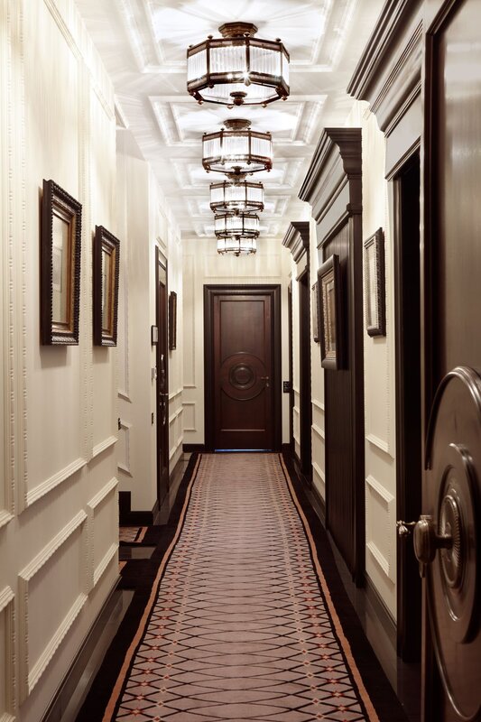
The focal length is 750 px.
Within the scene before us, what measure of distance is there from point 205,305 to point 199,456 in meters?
2.18

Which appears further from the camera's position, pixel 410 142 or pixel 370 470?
pixel 370 470

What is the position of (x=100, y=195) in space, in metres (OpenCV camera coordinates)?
(-0.74, -0.88, 3.98)

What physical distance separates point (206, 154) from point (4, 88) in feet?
10.0

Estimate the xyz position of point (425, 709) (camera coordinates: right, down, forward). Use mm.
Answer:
(430, 811, 1736)

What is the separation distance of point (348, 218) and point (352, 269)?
34cm

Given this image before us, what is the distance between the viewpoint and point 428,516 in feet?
5.42

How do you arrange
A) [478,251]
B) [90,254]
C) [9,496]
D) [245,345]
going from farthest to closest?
[245,345] → [90,254] → [9,496] → [478,251]

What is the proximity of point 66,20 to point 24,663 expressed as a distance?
2.53m

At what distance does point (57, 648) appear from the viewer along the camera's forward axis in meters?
2.84

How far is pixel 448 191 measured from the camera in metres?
1.61

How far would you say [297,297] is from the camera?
895 cm

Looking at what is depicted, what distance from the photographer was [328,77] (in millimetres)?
4500

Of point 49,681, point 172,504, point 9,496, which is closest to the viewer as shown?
point 9,496

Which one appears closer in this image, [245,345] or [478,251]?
[478,251]

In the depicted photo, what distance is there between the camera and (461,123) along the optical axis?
1.51 m

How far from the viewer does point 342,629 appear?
151 inches

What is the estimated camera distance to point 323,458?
255 inches

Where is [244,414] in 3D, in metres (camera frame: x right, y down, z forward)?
(0.05, 0.78, 10.82)

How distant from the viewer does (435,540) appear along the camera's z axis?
4.94 ft

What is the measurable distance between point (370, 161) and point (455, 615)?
316cm

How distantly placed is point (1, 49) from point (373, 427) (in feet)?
8.94
